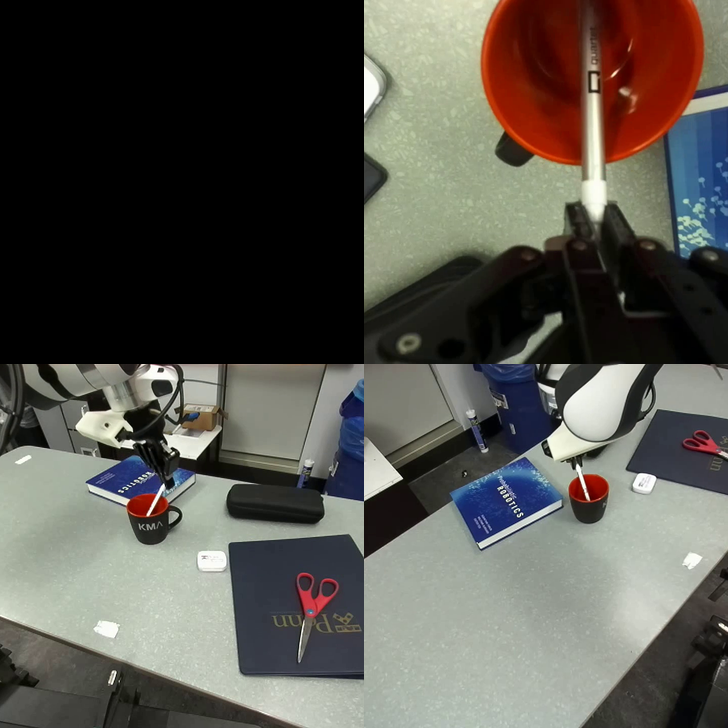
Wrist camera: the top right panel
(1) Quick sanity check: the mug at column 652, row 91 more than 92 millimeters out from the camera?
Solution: yes
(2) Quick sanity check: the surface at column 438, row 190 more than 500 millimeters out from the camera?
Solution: no
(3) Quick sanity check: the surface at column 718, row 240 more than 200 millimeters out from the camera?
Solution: yes
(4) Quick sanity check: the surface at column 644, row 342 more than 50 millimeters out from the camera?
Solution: yes
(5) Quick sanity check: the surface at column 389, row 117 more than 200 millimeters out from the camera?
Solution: yes
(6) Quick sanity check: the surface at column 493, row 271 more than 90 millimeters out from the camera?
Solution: yes
